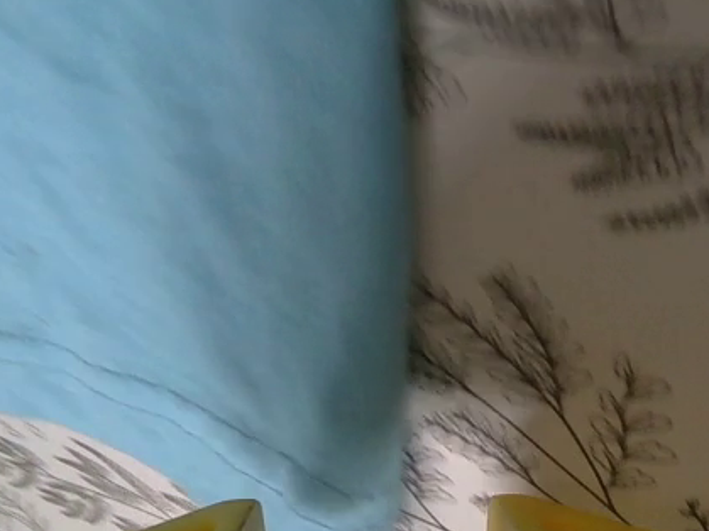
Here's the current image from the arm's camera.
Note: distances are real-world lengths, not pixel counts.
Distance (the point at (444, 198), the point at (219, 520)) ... 49 mm.
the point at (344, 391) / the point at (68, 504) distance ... 115 mm.
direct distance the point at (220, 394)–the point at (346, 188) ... 48 mm.
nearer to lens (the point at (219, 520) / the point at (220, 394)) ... The point at (219, 520).
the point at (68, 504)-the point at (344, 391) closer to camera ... The point at (344, 391).
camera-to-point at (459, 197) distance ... 77 mm.
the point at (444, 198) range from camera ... 78 mm.
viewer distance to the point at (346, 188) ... 80 mm.
